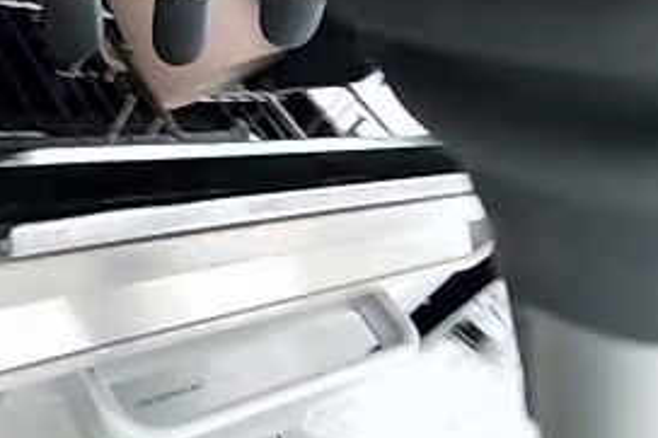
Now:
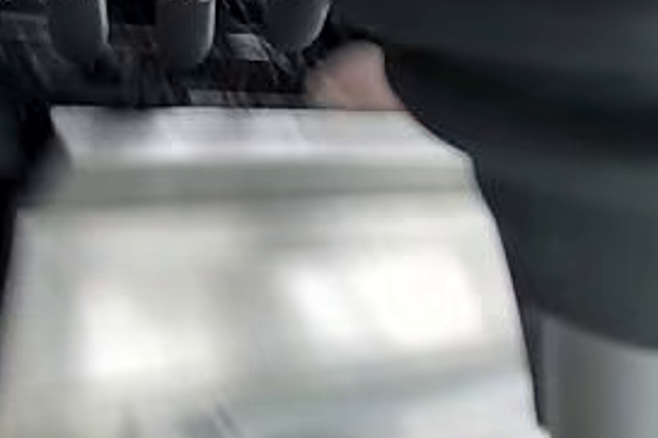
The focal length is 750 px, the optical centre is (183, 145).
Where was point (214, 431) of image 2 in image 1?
[81, 403]
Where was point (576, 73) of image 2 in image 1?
on the gripper
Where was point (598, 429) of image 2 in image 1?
on the gripper
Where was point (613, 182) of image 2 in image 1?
on the gripper
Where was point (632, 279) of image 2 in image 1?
on the gripper
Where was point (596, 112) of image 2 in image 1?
on the gripper
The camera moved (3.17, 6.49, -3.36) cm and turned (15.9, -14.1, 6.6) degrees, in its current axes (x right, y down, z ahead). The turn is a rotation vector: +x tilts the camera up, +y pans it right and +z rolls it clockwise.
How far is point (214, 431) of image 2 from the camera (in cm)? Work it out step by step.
In image 1: (81, 403)
Lens distortion: small
With the camera's turn undone = (81, 403) rotated by (-15.9, 14.1, -6.6) degrees = (315, 670)
Parallax in y = 670 - 431 = 239 px
Pixels from centre = 670 - 145 = 525 px
Depth = (focal length * move down - pixels from centre * move ahead) / parallax = (750 * 6.49 - 525 * (-3.36)) / 239 = (4867.5 - (-1764)) / 239 = 6631.5 / 239 = 27.7 cm
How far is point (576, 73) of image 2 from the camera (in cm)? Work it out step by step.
In image 1: it moves with the camera, so can't triangulate
Depth by eye ≈ 6.1 cm
